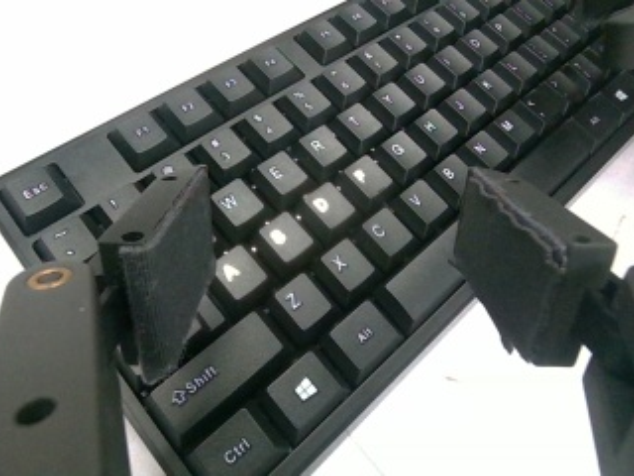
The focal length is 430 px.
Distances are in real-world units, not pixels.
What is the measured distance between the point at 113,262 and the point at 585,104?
0.204 m

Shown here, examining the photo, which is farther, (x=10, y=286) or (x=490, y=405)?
(x=490, y=405)

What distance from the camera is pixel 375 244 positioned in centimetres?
14.2

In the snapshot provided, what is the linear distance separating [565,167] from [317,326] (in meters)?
0.119

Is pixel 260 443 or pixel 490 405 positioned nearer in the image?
pixel 260 443

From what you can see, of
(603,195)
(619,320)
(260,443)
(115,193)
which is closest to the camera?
(619,320)

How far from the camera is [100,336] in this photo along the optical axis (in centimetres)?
6.3

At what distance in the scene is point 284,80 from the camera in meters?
0.165

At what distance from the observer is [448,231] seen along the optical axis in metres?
0.150

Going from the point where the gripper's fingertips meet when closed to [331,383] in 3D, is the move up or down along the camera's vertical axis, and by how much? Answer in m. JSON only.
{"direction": "down", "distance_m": 0.046}

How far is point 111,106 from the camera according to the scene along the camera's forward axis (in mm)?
171

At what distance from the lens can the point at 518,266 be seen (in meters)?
0.086

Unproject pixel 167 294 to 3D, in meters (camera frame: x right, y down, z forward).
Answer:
(-0.029, 0.011, 0.082)

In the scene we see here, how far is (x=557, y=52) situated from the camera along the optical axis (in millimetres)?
195

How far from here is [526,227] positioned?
84mm

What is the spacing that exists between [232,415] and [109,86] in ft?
0.460

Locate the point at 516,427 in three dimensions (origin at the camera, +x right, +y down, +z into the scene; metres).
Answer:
(0.066, 0.063, 0.143)

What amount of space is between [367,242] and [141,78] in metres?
0.120

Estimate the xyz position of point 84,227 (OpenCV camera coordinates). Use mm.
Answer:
(-71, -3, 128)

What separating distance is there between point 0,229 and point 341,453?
12.4 cm

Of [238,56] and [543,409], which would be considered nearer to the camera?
[543,409]

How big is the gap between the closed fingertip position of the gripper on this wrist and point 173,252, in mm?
39

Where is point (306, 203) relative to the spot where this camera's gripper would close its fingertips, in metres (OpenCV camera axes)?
(-0.006, -0.007, 0.035)

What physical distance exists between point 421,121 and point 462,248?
0.244 feet

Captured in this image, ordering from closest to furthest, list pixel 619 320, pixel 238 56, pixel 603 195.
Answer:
pixel 619 320 → pixel 238 56 → pixel 603 195

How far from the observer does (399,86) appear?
0.176 metres

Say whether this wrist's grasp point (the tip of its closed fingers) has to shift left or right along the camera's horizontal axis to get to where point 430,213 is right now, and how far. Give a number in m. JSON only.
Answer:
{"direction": "right", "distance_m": 0.037}
